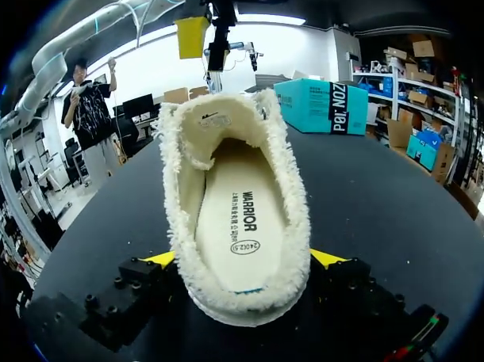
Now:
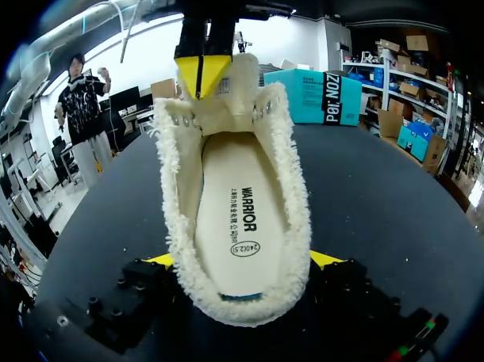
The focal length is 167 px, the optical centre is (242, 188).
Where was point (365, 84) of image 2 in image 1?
[375, 94]
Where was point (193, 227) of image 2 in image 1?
[194, 224]
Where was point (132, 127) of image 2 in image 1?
[145, 134]
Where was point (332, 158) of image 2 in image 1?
[336, 166]
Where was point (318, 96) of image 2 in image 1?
[325, 105]
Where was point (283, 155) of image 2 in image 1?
[280, 157]
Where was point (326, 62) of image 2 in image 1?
[336, 73]
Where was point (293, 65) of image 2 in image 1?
[304, 75]
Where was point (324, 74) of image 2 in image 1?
[331, 83]
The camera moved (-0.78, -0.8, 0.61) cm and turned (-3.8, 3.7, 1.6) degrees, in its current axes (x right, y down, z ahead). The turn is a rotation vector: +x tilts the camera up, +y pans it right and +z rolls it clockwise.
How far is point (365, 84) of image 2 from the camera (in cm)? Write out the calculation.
In image 1: (375, 94)
Lens distortion: too large to triangulate
Depth by eye ≈ 187.2 cm
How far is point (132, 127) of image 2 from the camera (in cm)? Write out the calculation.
In image 1: (145, 134)
Lens distortion: too large to triangulate
Depth by eye ≈ 213.6 cm
